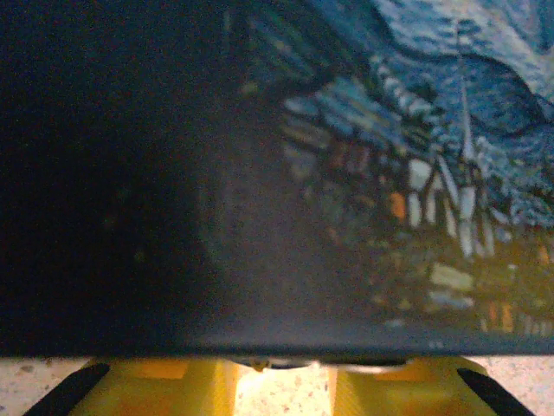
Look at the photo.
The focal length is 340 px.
Pixel <63, 392> sits 0.055 metres from the camera.
Pixel <16, 365> has a depth from the camera of 0.081 metres.
Pixel <253, 382> has a depth from the camera of 0.114 metres.
